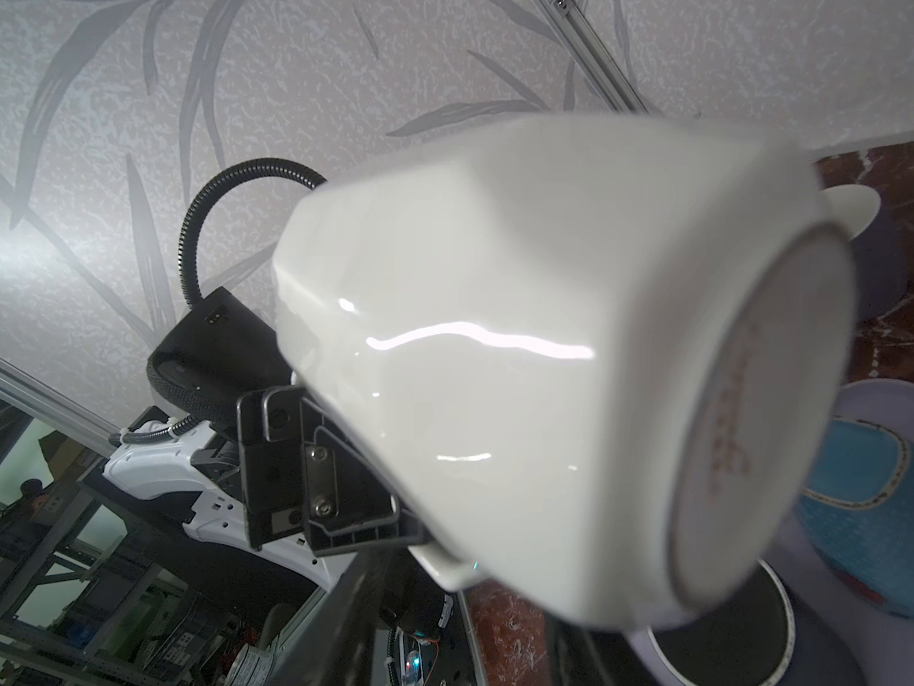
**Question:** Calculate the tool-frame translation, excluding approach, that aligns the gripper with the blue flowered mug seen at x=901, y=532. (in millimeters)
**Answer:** Go 222 mm to the right and 74 mm down.

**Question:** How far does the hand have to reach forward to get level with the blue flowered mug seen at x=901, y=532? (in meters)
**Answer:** 0.067 m forward.

